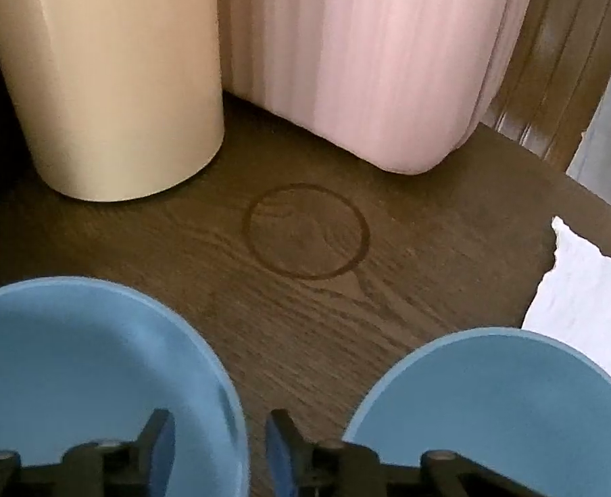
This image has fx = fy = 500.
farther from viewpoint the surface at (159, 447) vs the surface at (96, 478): the surface at (159, 447)
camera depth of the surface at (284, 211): 32 cm
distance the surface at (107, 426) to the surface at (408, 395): 13 cm
